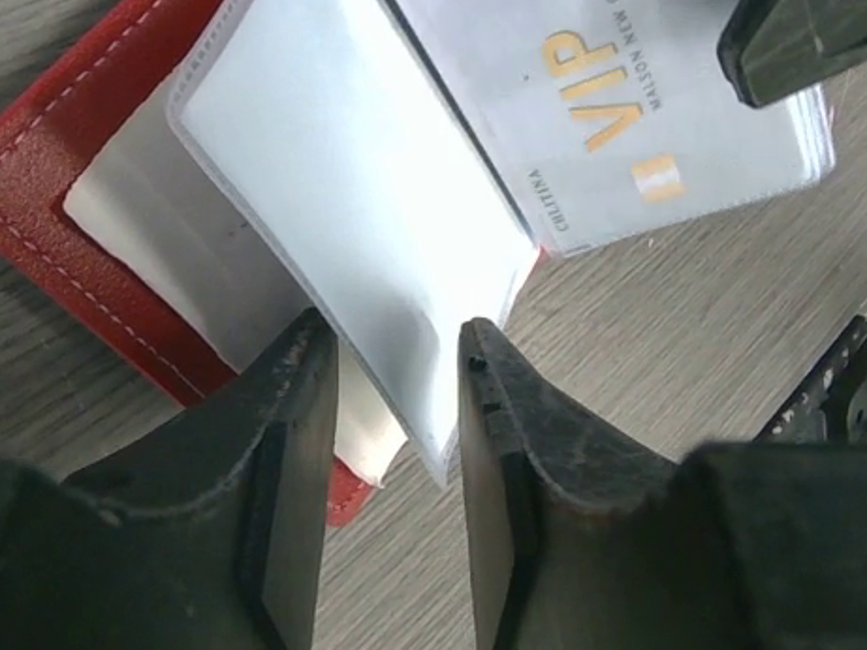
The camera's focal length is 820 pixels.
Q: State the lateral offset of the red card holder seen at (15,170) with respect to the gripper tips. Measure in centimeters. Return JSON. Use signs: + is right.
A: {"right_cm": -5.0}
